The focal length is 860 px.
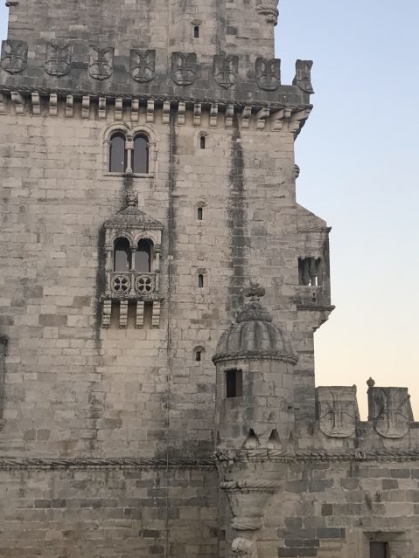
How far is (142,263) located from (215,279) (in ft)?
7.65

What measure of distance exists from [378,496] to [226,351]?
5.37 metres

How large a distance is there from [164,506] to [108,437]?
2.60 metres

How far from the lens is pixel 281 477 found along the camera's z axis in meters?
21.9

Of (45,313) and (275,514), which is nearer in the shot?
(275,514)

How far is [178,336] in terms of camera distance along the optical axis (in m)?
26.2

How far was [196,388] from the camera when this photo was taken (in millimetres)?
25933

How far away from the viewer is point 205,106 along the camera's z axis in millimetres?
27532

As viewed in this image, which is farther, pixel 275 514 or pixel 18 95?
pixel 18 95

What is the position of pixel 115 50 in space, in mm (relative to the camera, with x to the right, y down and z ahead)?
(-3111, -7618, 28466)

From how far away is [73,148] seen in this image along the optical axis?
27.0 m

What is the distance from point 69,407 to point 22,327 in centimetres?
273

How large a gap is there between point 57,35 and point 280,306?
11639 millimetres

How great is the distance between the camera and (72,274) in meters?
26.1

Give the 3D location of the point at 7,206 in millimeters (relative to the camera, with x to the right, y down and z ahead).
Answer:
(-6123, -2207, 26216)

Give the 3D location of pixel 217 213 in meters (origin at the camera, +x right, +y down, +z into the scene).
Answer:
(0.25, -2.07, 27.15)

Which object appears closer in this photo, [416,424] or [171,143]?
[416,424]

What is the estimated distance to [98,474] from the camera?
25100 millimetres

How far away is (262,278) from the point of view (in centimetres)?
2686

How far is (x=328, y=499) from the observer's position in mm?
22010

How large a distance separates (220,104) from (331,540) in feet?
45.0
